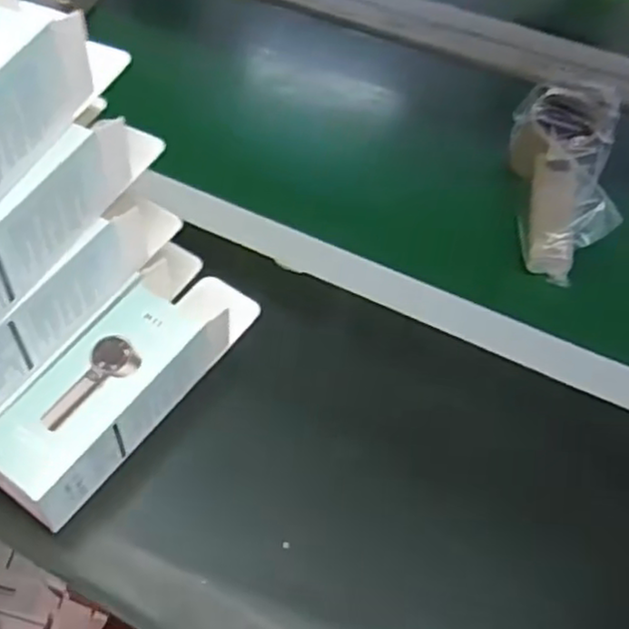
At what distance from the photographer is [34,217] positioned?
364mm

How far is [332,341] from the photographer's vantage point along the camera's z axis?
1.818ft

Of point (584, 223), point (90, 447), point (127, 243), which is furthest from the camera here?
point (584, 223)

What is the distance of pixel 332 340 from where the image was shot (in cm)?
55.4

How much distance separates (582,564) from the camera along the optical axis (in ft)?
1.611

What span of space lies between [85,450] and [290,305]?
0.700 feet

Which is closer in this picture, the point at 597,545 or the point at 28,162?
the point at 28,162

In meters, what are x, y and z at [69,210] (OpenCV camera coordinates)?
(-0.145, -0.061, 0.393)

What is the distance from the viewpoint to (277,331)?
0.535 metres

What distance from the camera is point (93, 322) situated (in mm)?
450

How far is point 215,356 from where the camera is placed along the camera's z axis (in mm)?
506

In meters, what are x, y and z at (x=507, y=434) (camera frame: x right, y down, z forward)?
(0.144, 0.094, 0.549)

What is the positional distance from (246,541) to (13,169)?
0.326 m

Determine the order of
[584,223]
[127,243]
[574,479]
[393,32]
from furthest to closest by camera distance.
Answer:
[393,32] > [584,223] > [574,479] > [127,243]

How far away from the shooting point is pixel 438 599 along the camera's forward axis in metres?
0.525

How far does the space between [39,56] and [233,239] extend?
263 millimetres

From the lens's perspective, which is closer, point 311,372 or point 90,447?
point 90,447

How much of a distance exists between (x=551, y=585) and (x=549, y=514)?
5.0 centimetres

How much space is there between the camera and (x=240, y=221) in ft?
1.988

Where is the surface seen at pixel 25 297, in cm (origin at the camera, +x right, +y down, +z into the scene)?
(-17.1, -1.1, 38.6)

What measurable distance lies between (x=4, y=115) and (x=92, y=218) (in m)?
0.097

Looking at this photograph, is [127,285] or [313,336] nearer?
[127,285]

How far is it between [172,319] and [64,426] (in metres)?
0.106
